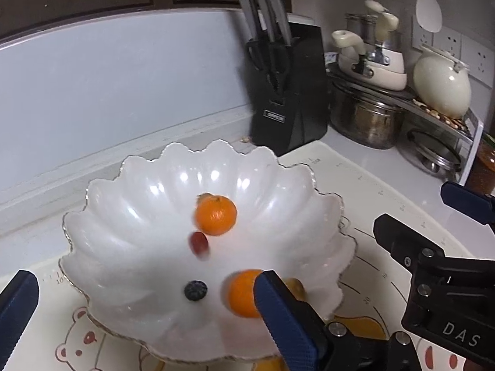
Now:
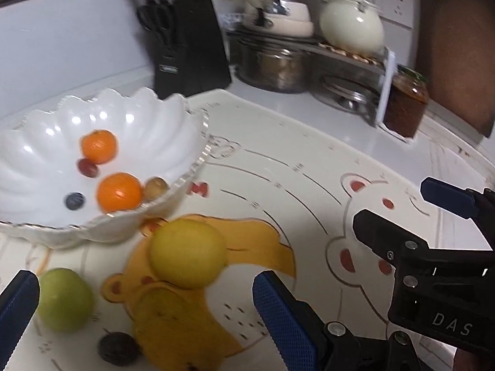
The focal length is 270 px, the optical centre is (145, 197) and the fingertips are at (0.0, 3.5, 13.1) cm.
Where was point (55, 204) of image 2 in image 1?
[172, 292]
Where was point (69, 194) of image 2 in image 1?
[190, 283]
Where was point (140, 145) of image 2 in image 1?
[255, 216]
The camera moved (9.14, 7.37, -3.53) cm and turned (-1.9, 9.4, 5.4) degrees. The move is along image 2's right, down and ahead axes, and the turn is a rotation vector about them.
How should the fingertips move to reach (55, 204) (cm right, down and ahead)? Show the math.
Same point in image 1: (172, 292)
Lens distortion: small
Corrected for the turn = (172, 292) rotated by (1.9, -9.4, -5.4) degrees = (136, 281)
Parallax in x = 136 - 55 = 81 px
Pixels from centre = 136 - 145 = -9 px
Depth = (focal length · move right - pixels from centre · move ahead) / parallax = (270 · 9.14 - (-9) · (-3.53)) / 81 = (2467.8 - 31.77) / 81 = 2436.03 / 81 = 30.1 cm
Right of the camera ≈ -10.4 cm
Down from the camera ≈ 0.8 cm
Offset = (right, down, depth) - fingertips = (-10.4, 0.8, 30.1) - (0.0, 3.5, 13.1) = (-10.4, -2.7, 17.0) cm
If I closed now, would that point be between the fingertips? no
